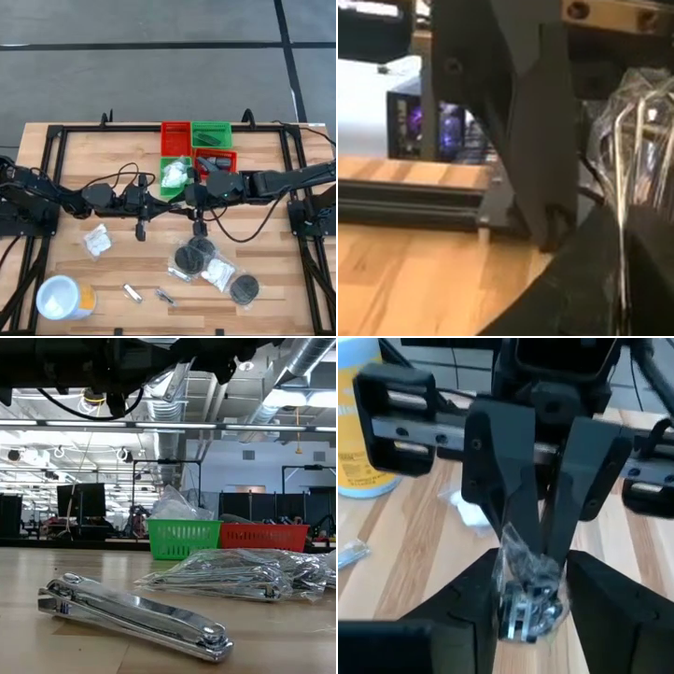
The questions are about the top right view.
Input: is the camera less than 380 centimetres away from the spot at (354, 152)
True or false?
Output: True.
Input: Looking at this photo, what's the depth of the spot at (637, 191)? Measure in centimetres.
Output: Roughly 10.6 centimetres from the viewpoint.
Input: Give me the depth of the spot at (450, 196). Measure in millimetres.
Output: Approximately 645 millimetres.
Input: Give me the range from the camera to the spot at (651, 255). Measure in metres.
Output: Somewhere near 0.081 metres.
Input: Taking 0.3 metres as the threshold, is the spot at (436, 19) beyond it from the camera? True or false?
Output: False.
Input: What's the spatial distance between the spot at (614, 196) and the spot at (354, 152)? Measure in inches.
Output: Straight line: 120.4 inches.
